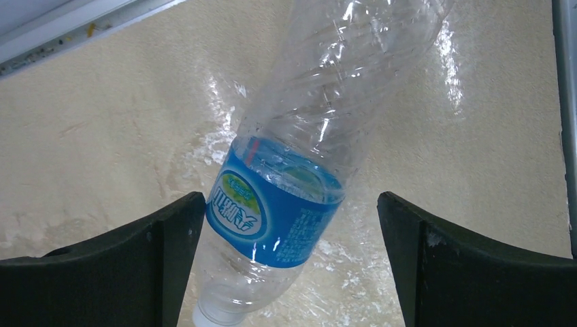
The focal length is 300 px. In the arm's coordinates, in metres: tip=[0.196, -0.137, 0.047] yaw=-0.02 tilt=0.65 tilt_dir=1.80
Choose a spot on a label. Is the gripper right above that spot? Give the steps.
Label: pixel (271, 223)
Spot straight below the gripper: (290, 198)
Gap right in the image: about -0.003 m
Gap up in the image: about 0.000 m
Image right, in the arm's axes = (cos(yaw), sin(yaw)) = (cos(-0.02), sin(-0.02)) = (1.000, -0.020)
Image up, in the arm's axes = (-sin(yaw), cos(yaw)) = (0.020, 1.000)
Move = gap right * image right + gap up * image up = -0.003 * (1.000, -0.020) + 0.000 * (0.020, 1.000) = (-0.003, 0.000) m
Goal = tip + move = (0.196, -0.137) + (-0.003, 0.000) = (0.193, -0.137) m
Length of the move = sqrt((-0.003)^2 + 0.000^2) = 0.003 m
Lined up (within 0.02 m)? 0.003 < 0.02, so yes
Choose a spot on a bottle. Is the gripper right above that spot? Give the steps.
Bottle: pixel (357, 41)
Spot straight below the gripper: (290, 198)
Gap right in the image: about 0.029 m
Gap up in the image: about 0.079 m
Image right, in the arm's axes = (cos(yaw), sin(yaw)) = (cos(-0.02), sin(-0.02)) = (1.000, -0.020)
Image up, in the arm's axes = (-sin(yaw), cos(yaw)) = (0.020, 1.000)
Move = gap right * image right + gap up * image up = 0.029 * (1.000, -0.020) + 0.079 * (0.020, 1.000) = (0.031, 0.078) m
Goal = tip + move = (0.196, -0.137) + (0.031, 0.078) = (0.227, -0.059) m
Length of the move = sqrt(0.031^2 + 0.078^2) = 0.084 m
Lined up (within 0.02 m)? 0.084 >= 0.02, so no
